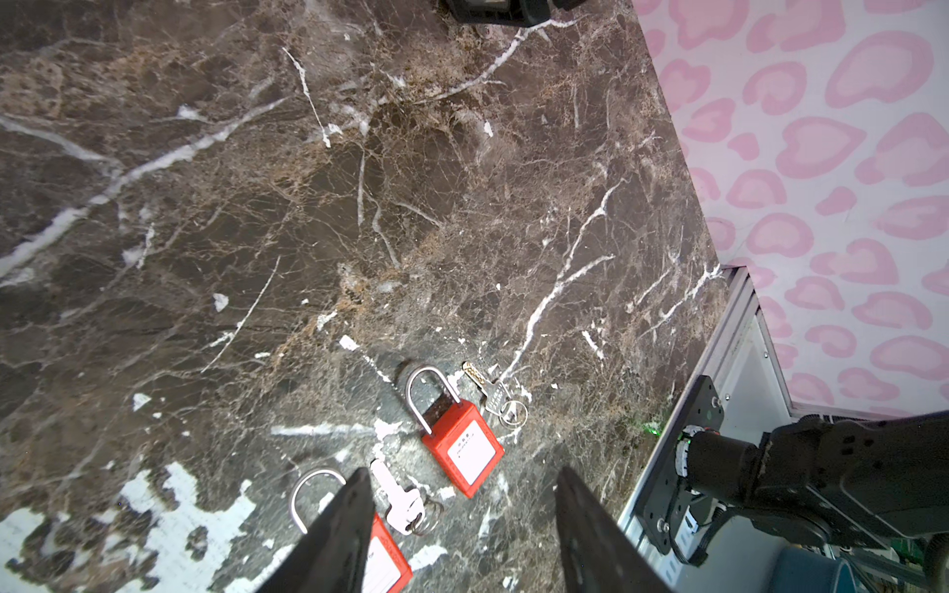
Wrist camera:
**Question:** Alignment to the key at (407, 509), two components please: lateral and vertical. Tell me briefly.
**Answer:** About 34 mm left and 126 mm down.

**Question:** Tell me how far into the scene the red padlock at (462, 443) sits, measured from the camera. Tell me briefly.
**Answer:** Looks like 220 mm.

**Question:** the steel shackle at (426, 367) less than 220 mm from the end effector fingertips
**Answer:** yes

